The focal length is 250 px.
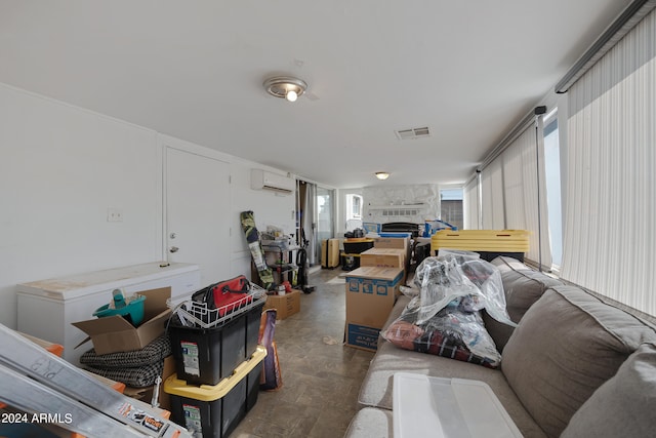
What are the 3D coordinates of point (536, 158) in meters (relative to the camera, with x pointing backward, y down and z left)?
(-2.13, -0.51, -1.77)

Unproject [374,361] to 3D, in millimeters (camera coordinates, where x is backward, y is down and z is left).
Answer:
(-1406, 796, -261)

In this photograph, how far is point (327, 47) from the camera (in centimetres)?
137

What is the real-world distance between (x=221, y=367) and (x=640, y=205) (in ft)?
7.27

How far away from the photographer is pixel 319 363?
225cm

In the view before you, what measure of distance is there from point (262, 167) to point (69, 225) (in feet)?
8.70

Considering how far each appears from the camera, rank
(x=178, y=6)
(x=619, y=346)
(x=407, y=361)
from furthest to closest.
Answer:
(x=407, y=361)
(x=178, y=6)
(x=619, y=346)

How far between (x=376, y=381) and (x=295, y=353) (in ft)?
4.72

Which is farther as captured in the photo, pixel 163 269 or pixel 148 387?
pixel 163 269

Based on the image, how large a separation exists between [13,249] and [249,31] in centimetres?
217

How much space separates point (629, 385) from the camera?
0.56 m

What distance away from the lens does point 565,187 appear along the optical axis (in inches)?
66.8

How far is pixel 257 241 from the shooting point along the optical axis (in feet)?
12.8

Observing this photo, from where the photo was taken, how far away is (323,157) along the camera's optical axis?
3.79 metres

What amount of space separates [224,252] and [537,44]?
3696mm

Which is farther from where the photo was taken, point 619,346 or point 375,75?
point 375,75

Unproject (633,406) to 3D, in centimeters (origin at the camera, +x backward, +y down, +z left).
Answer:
(-52, 39, -63)

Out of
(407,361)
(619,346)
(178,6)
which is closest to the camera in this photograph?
(619,346)

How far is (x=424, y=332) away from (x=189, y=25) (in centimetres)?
202

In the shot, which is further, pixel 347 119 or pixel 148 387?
pixel 347 119

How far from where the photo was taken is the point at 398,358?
138 centimetres

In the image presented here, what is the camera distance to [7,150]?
5.65ft

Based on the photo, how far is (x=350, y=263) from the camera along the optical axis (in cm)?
607
